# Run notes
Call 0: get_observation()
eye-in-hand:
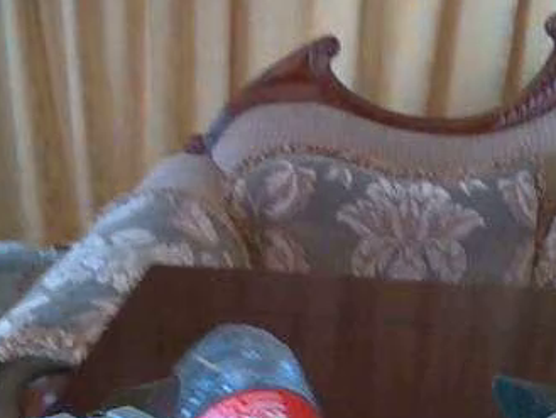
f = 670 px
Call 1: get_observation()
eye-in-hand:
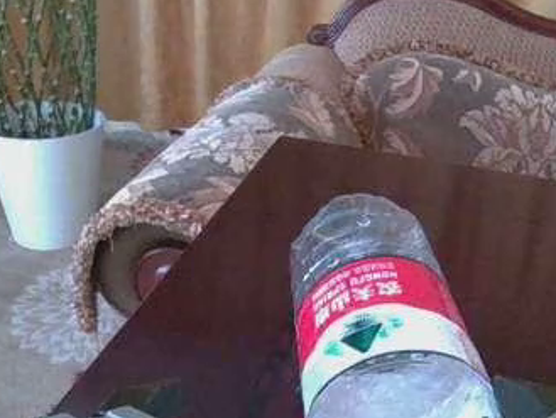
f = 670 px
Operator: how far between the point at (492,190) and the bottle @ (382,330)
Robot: 0.28 m.
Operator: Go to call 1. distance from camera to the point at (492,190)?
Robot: 0.46 m.
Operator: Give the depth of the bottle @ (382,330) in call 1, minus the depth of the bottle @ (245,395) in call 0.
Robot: -0.06 m.
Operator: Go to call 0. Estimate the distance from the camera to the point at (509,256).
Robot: 1.43 m.
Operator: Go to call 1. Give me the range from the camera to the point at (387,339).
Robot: 0.21 m.
